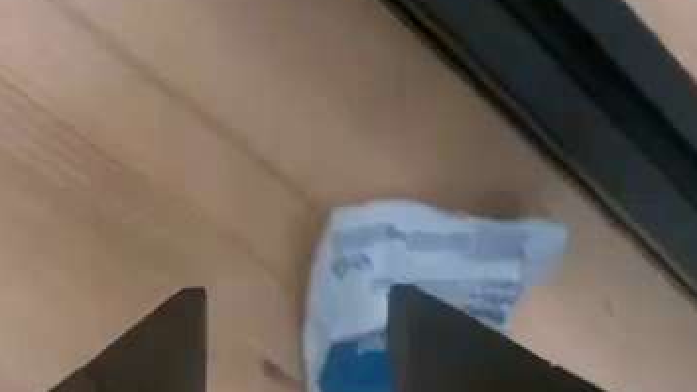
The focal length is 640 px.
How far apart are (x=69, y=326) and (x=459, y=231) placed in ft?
0.244

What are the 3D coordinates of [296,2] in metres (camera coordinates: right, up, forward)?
(-0.009, 0.032, 0.105)

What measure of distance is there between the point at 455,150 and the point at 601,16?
0.032m

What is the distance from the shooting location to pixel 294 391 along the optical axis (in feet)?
0.418

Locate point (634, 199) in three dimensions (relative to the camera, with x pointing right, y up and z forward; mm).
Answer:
(47, -1, 115)

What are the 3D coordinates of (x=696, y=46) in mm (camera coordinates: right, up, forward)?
(60, 26, 123)

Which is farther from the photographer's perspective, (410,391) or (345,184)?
(345,184)

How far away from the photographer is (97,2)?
0.098 metres

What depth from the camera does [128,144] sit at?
10.6 centimetres

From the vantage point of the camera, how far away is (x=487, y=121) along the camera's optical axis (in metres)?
0.118

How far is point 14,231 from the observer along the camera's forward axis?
10.6 centimetres

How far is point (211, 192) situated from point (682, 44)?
87mm

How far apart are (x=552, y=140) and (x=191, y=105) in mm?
59

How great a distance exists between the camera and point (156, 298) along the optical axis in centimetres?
11.5

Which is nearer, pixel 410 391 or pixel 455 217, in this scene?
pixel 410 391

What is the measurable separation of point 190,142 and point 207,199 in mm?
11

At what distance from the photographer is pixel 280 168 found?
0.370ft

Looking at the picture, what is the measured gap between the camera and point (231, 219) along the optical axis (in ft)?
0.373

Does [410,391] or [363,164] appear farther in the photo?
[363,164]

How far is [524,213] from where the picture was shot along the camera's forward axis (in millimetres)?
126
